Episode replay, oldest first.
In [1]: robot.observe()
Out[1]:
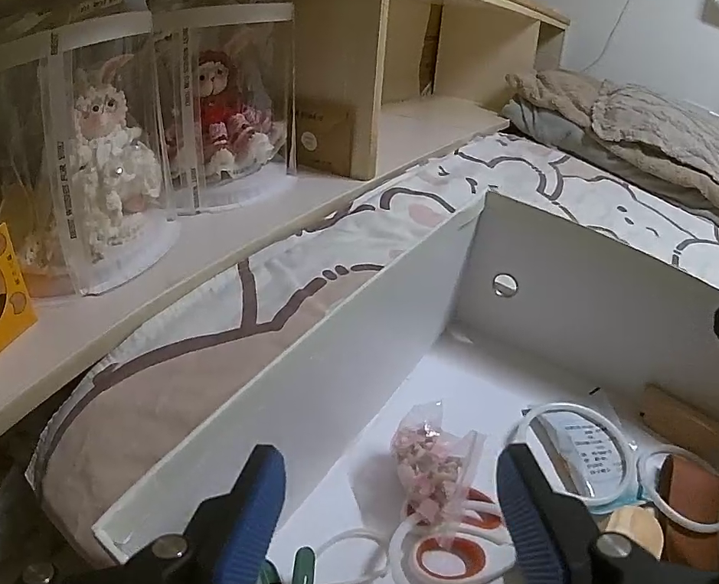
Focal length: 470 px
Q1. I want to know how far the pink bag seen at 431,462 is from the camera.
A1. 22.8 cm

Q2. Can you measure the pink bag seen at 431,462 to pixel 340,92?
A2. 42.5 cm

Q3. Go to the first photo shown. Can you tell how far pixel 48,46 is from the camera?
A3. 23.6 cm

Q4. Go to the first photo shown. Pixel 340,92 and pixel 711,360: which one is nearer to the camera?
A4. pixel 711,360

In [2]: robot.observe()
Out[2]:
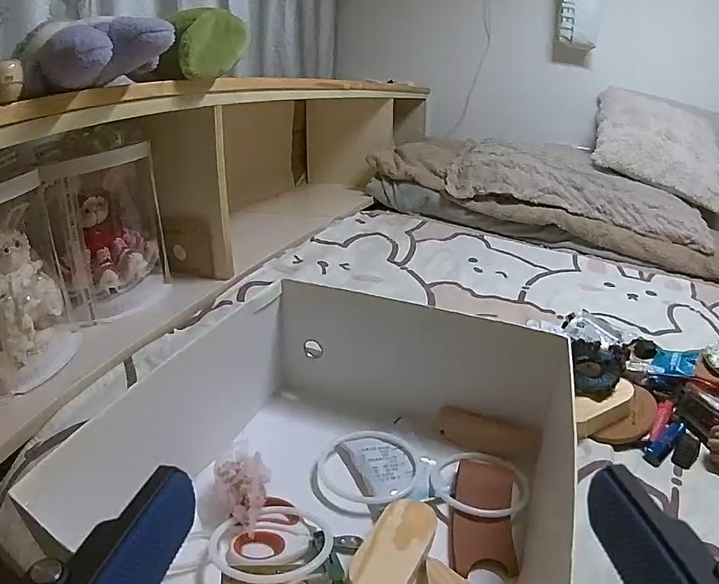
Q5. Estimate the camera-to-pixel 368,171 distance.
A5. 122.6 cm

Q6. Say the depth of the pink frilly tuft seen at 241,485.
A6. 30.5 cm

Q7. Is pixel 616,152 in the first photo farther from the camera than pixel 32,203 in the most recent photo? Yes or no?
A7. yes

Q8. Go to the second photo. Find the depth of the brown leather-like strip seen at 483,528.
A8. 29.7 cm

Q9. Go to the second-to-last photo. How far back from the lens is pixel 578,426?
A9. 27.6 cm

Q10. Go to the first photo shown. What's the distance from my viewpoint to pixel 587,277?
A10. 30.0 cm

